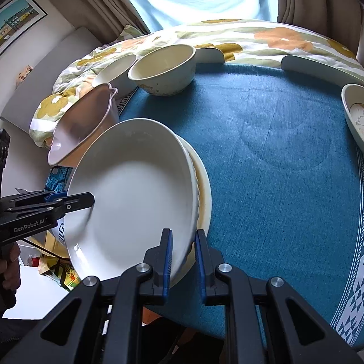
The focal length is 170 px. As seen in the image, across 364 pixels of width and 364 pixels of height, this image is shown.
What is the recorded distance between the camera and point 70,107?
268 mm

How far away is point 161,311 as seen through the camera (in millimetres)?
146

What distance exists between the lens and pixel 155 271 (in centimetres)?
7.3

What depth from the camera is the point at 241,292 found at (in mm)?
55

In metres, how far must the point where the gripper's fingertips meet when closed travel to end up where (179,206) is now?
0.025

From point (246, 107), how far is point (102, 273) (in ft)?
0.861

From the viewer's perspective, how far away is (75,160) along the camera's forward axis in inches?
8.61

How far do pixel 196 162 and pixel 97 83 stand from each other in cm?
32.4

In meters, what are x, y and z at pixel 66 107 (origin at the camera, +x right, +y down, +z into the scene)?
(-0.616, -0.414, 0.714)

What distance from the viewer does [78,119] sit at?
288 mm

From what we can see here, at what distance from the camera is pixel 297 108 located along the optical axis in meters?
0.182

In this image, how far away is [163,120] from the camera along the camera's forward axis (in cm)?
24.5

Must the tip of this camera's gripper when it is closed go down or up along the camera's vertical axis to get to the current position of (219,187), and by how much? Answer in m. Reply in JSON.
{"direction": "up", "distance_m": 0.037}

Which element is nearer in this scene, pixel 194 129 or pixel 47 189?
pixel 194 129

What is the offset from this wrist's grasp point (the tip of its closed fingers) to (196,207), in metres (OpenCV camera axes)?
(0.009, -0.026, -0.015)

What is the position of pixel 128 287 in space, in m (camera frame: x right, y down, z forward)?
(-0.022, 0.043, 0.059)

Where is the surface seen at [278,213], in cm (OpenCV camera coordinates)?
(9.6, 3.0, 15.0)

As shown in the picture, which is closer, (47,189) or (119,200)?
(119,200)

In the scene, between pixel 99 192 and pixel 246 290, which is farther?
pixel 99 192

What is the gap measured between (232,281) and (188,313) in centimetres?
11.9

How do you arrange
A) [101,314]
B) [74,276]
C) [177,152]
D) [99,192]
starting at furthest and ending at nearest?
[74,276]
[99,192]
[177,152]
[101,314]

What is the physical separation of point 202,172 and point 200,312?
0.137m

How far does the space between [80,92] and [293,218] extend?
3.566 feet

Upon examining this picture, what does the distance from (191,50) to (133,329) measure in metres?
0.317

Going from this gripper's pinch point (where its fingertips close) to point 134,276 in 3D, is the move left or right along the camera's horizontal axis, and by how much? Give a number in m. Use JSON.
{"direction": "left", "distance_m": 0.022}

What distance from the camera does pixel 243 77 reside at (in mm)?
230

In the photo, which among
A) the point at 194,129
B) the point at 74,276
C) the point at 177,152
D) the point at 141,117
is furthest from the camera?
the point at 74,276
